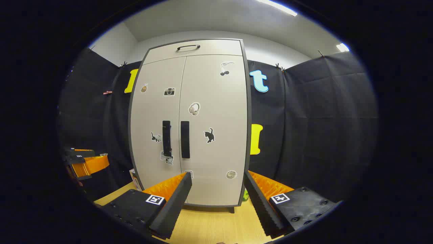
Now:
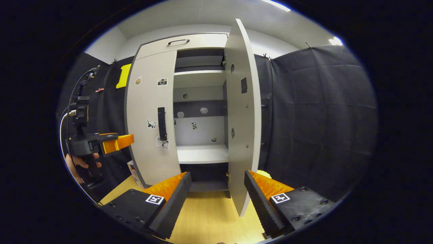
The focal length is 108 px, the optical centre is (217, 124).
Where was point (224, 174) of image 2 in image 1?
hidden
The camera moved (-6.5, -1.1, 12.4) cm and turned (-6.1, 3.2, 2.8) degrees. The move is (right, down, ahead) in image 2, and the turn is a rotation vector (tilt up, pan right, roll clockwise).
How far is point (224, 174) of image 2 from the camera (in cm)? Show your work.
Same point in image 1: hidden, so can't triangulate
Depth ~ 59.4 cm
